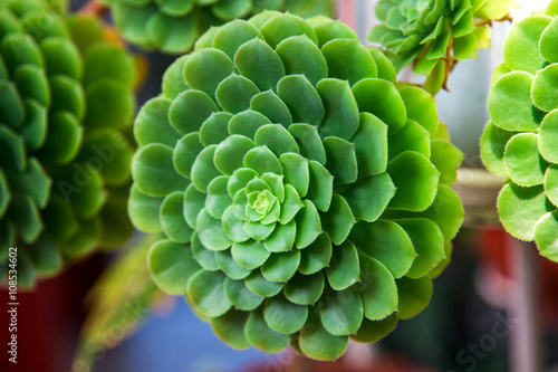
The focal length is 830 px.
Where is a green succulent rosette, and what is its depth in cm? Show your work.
Pixel: (292, 187)
Edge pixels: (205, 36), (383, 334)
Apparent size = sqrt((383 - 205)**2 + (334 - 36)**2) = 347 px
True size ~ 14.5 cm
Distance from the camera = focal length * true size / apparent size = 830 * 14.5 / 347 = 34.7 cm
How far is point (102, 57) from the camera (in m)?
0.47
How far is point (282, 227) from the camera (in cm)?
34.2
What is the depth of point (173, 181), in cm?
37.6
